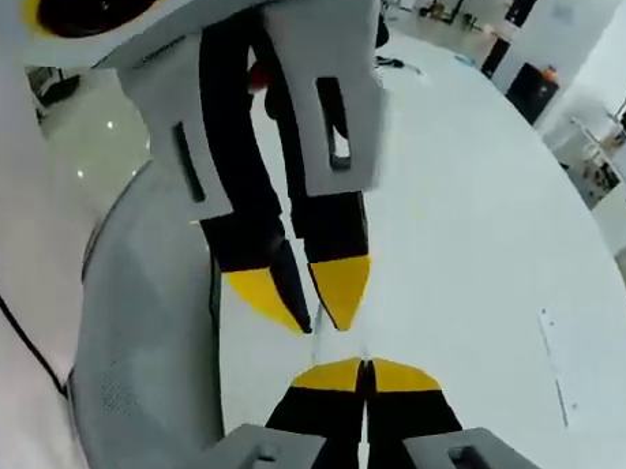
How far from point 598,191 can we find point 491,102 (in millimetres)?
2612

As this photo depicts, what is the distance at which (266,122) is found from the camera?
0.60m

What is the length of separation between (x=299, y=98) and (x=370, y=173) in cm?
2.9

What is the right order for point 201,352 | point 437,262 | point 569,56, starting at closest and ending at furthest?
point 201,352
point 437,262
point 569,56

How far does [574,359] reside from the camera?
378 millimetres

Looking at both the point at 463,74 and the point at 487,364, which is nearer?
the point at 487,364

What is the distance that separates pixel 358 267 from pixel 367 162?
0.04 metres

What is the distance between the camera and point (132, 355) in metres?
0.24

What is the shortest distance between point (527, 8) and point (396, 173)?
134.56 inches

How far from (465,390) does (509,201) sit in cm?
51.1

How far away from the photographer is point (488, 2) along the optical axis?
3.54 meters

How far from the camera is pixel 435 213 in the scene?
536 millimetres

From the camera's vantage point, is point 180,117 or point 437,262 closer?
point 180,117

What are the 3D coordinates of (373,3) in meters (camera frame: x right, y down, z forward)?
(0.012, -0.055, 0.051)

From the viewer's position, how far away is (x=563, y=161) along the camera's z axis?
2.21m

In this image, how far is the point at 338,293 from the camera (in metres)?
0.11

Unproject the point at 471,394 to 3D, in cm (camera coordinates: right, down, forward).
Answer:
(22.7, 25.1, 34.1)

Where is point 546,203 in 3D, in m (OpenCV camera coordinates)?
(0.693, -0.086, 0.654)

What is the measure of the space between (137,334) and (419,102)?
922 mm

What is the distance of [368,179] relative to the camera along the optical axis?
3.15 inches

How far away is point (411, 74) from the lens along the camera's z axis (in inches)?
37.28

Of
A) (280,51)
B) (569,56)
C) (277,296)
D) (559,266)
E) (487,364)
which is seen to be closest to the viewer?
(280,51)

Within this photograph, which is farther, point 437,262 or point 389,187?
point 389,187
